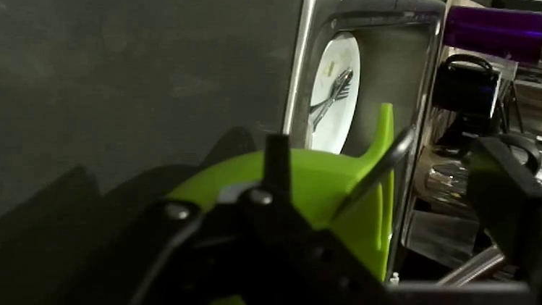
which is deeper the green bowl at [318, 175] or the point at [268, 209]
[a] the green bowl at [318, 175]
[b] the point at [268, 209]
[a]
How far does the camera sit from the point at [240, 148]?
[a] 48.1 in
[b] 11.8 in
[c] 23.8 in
[b]
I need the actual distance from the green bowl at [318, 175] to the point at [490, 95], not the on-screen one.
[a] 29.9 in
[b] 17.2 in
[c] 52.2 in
[a]
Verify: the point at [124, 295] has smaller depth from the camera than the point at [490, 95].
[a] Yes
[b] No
[a]
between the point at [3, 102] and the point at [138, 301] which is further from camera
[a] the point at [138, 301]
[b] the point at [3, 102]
[b]
